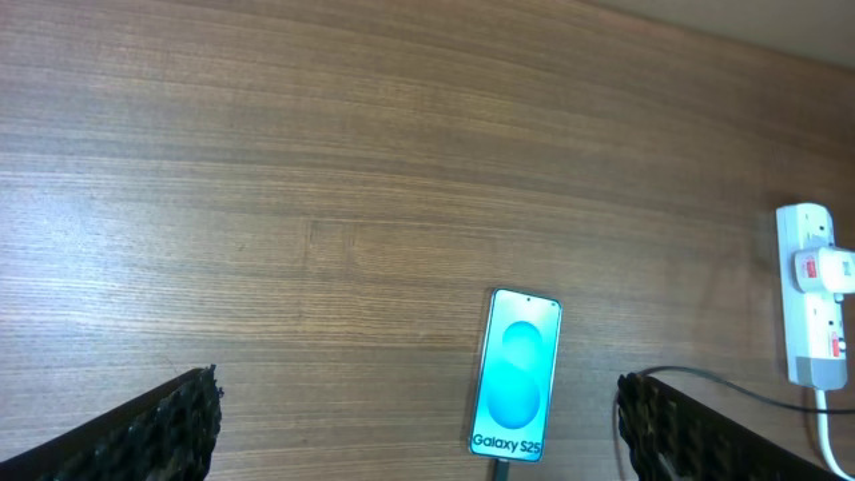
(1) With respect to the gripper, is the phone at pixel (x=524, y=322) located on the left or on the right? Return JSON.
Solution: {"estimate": "right"}
